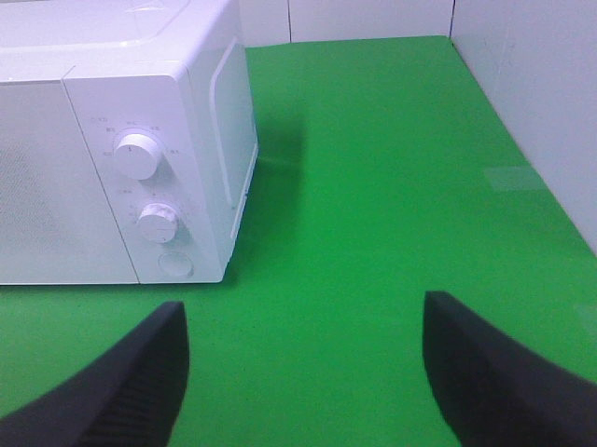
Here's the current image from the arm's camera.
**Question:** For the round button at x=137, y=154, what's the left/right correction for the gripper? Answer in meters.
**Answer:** Left 0.128 m

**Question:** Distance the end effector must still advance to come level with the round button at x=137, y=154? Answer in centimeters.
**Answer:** 27.9 cm

